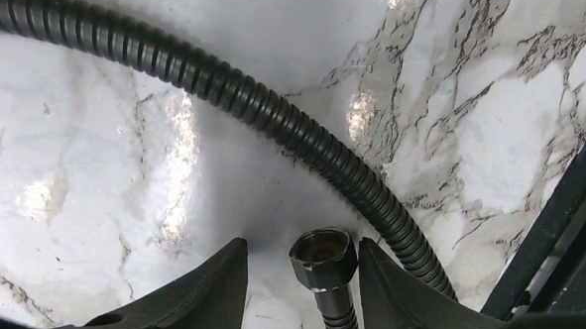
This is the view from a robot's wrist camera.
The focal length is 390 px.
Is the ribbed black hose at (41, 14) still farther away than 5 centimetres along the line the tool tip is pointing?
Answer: no
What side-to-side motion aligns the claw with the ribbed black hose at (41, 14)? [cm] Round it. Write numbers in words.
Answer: left seven centimetres
